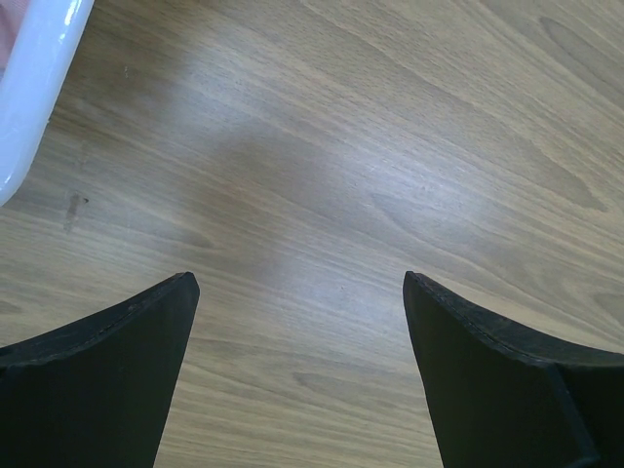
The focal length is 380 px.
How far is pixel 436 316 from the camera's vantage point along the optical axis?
11.4 centimetres

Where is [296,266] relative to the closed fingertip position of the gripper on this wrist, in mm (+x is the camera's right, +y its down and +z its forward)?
(-6, 1, 100)

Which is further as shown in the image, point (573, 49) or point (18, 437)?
point (573, 49)

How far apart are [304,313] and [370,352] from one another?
0.196 ft

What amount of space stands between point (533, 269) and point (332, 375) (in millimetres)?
173

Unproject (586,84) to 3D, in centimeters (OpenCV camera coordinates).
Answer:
(18.9, -10.8, 26.2)

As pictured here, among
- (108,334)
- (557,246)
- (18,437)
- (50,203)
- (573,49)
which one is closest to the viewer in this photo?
(18,437)

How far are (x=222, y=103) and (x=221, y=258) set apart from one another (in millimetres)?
92

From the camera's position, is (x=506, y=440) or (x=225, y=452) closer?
(x=506, y=440)

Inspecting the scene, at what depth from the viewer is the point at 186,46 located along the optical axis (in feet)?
0.671

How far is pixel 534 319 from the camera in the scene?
303mm

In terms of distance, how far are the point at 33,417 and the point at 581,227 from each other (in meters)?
0.342

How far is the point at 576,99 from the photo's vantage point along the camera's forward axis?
0.263 m

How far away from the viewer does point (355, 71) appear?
0.227 metres

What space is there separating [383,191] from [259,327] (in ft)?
0.398

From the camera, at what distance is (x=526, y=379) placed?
0.218ft

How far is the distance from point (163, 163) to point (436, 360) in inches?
7.02

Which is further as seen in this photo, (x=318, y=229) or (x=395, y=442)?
(x=395, y=442)

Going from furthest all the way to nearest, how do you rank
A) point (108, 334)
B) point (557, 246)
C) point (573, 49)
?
1. point (557, 246)
2. point (573, 49)
3. point (108, 334)

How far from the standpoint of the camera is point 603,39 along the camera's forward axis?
0.256 m

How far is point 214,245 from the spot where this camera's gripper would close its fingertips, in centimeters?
10.2

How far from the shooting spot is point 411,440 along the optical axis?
0.307 m

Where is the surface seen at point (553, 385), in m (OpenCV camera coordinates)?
(0.037, 0.023, 0.059)

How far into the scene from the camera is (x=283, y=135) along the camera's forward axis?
8.93 inches

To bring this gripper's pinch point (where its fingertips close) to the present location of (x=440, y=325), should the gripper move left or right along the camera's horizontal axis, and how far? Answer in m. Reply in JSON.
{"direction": "right", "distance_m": 0.043}

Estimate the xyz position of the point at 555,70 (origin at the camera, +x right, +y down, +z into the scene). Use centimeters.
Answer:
(16.2, -11.4, 25.4)

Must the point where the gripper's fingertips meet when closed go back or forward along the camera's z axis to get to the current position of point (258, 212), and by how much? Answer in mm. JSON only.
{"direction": "forward", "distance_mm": 85}
